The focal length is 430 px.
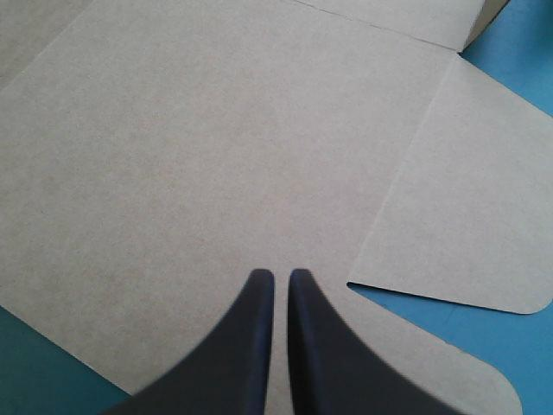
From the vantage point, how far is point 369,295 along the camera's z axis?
0.229 meters

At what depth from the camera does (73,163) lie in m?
0.274

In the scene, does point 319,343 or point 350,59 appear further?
point 350,59

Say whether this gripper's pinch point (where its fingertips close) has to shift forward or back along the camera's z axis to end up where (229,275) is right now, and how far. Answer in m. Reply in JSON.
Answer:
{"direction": "forward", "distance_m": 0.114}

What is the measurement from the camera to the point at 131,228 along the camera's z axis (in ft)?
0.826

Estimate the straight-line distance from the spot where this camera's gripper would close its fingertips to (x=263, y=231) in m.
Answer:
0.125

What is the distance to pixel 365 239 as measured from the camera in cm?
24.2

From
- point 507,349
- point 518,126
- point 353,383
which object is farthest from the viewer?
point 518,126

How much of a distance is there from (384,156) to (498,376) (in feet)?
0.428

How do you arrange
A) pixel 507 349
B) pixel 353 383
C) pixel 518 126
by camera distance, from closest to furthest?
pixel 353 383
pixel 507 349
pixel 518 126

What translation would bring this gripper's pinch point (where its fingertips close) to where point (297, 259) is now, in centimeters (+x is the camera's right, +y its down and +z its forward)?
(1.1, 0.8, 11.6)

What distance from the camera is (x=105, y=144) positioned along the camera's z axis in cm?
27.9

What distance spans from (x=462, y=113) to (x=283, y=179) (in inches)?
4.86

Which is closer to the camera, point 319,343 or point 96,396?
point 319,343

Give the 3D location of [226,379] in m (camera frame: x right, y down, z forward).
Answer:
(-0.008, 0.031, 0.068)

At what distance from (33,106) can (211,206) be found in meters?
0.150

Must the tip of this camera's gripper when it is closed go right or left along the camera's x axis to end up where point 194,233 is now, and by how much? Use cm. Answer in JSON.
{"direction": "left", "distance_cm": 4.8}

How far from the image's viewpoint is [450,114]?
0.276m

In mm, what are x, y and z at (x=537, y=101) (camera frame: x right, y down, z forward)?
(169, -55, 277)

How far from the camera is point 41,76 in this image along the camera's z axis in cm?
30.8

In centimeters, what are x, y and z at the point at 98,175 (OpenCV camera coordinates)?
(-11.1, -0.7, 26.9)

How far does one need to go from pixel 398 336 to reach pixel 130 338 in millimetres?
138

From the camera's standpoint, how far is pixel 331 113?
0.923 feet

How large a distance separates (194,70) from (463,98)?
0.601 ft

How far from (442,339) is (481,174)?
10.1 centimetres

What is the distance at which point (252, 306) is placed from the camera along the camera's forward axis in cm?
9.5

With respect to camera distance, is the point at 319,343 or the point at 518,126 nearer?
the point at 319,343
